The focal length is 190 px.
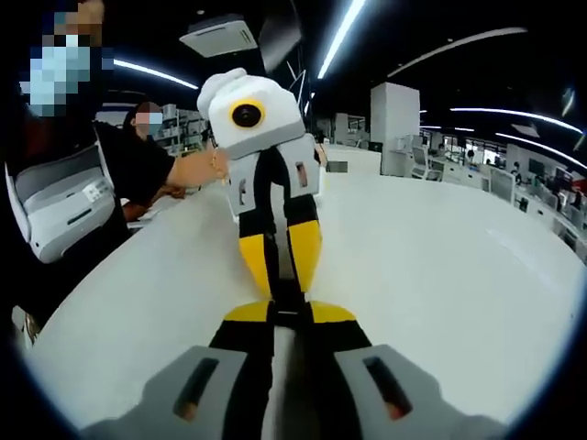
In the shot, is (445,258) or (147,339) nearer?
(147,339)

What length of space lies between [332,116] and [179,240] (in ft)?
20.148

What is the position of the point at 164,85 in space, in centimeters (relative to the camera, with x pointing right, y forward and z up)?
(-319.8, 316.7, 330.9)

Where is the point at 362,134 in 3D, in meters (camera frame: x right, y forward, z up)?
(2.152, 5.289, 2.579)

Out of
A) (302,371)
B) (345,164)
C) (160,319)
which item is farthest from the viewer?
(345,164)

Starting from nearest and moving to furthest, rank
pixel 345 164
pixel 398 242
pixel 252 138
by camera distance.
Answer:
pixel 252 138 → pixel 398 242 → pixel 345 164

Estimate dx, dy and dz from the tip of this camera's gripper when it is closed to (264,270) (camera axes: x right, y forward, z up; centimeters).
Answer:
(-3.2, 0.8, 1.7)

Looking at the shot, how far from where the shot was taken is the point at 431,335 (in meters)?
0.091

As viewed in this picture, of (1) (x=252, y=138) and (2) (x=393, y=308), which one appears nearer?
(2) (x=393, y=308)

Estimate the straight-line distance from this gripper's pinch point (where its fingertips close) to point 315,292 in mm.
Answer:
20

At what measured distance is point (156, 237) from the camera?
8.63 inches

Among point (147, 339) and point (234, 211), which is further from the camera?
point (234, 211)

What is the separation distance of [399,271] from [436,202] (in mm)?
335

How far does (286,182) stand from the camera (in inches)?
6.28

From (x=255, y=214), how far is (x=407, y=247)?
17.8cm

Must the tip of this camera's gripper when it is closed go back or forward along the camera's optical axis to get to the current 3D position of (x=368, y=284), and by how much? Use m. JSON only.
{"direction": "forward", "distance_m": 0.024}

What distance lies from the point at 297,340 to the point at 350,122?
244.60 inches

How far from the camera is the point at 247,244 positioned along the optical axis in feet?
0.476

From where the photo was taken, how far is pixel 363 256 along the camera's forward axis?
0.191 meters

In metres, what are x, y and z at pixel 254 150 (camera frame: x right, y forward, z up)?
(-0.036, 0.171, 0.063)

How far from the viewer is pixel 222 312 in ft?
0.406

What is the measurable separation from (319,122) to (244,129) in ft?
19.971

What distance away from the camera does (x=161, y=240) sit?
8.38 inches

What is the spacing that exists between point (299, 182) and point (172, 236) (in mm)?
189

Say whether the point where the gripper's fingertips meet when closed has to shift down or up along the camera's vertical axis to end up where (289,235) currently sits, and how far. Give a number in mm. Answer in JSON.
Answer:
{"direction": "up", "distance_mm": 43}

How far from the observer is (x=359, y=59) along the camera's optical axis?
295.8 cm

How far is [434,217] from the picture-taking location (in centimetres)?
28.6
